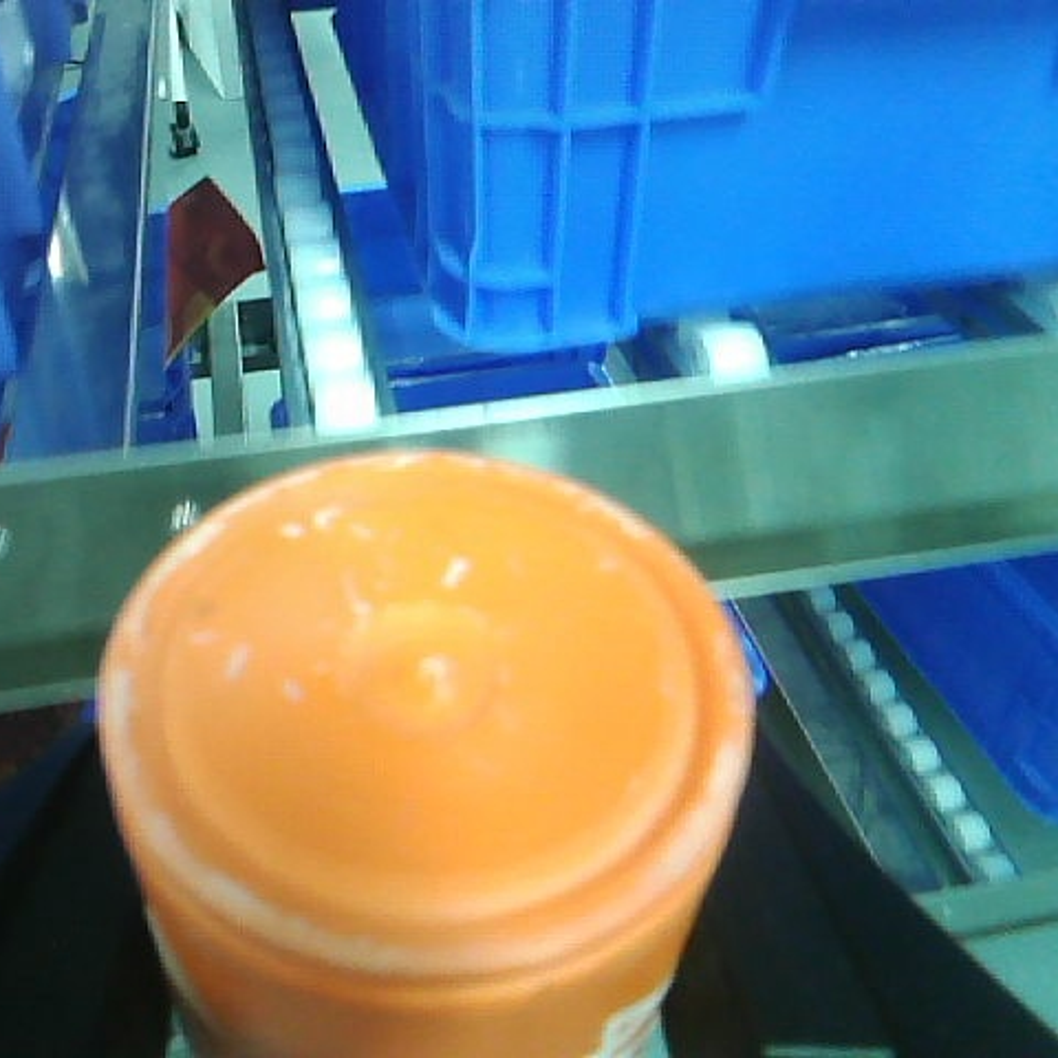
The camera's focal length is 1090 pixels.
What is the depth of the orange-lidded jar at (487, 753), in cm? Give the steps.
Physical size ~ 4.8 cm
Opposite edges: (102, 753), (750, 753)
Size in the image = 750 - 102 = 648 px
Depth = focal length * physical size / size in the image = 1090 * 4.8 / 648 = 8.1 cm
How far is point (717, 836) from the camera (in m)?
0.08
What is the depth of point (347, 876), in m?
0.07
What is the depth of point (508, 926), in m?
0.07
